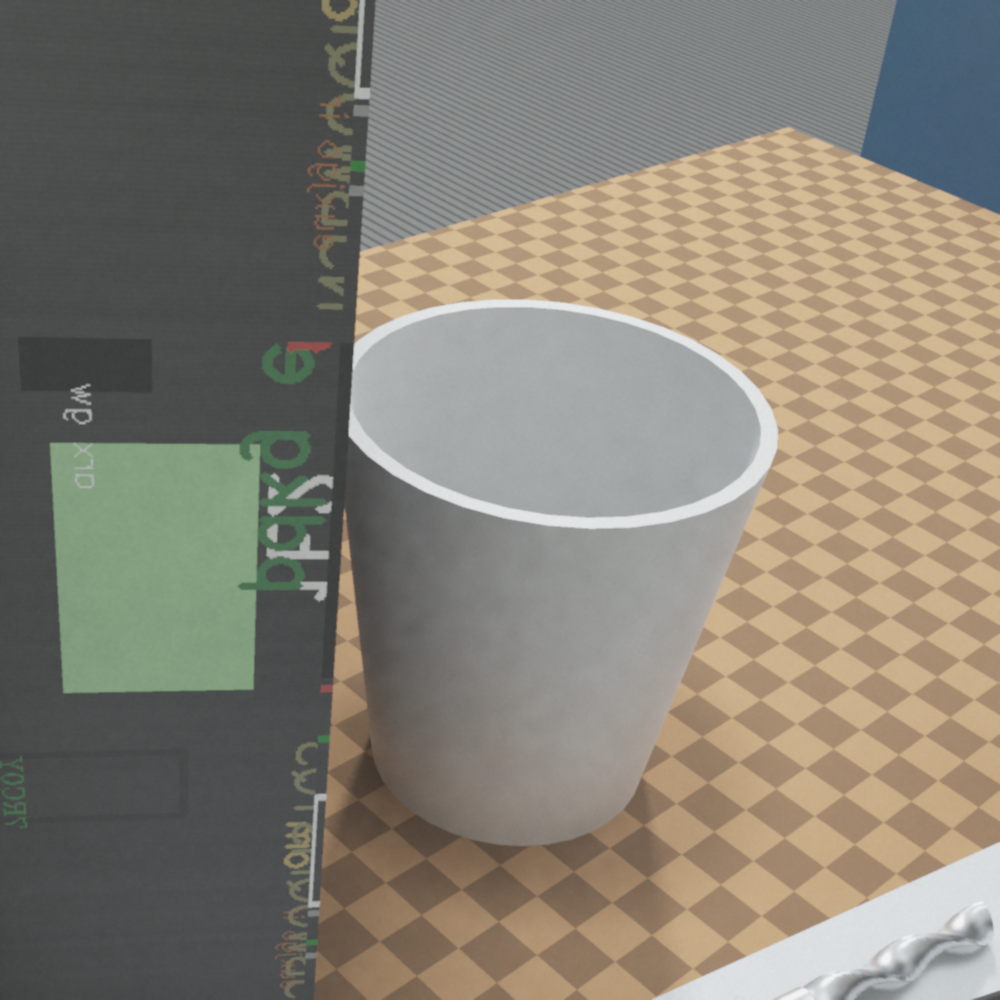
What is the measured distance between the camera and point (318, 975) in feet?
0.953

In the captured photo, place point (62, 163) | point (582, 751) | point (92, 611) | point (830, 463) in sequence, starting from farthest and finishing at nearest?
1. point (830, 463)
2. point (582, 751)
3. point (92, 611)
4. point (62, 163)

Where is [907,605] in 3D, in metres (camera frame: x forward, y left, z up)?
(0.404, -0.100, -0.026)

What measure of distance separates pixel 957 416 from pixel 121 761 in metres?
0.340

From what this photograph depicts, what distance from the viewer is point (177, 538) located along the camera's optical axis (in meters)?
0.190

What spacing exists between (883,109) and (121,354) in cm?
62.5

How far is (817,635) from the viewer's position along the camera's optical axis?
1.279 feet

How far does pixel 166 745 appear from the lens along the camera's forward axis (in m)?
0.208

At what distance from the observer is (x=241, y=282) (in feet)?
0.570

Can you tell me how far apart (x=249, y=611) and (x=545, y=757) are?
11.8cm

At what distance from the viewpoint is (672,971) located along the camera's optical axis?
0.300 meters

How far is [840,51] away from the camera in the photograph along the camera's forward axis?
153.09 inches

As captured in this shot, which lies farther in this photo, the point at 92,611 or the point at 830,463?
the point at 830,463

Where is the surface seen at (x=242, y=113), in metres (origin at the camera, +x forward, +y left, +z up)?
(0.164, 0.026, 0.038)

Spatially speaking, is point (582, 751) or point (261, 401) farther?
point (582, 751)

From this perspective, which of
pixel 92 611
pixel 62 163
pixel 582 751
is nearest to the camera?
pixel 62 163

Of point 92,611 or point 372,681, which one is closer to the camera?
point 92,611

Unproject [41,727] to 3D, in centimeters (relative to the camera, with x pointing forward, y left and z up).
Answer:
(20.3, 5.7, -2.8)

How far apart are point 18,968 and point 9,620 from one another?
0.198ft

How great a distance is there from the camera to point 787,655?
382 millimetres

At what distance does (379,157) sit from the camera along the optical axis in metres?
3.044

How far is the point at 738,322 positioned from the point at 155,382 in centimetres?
36.8

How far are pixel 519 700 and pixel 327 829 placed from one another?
0.176 ft
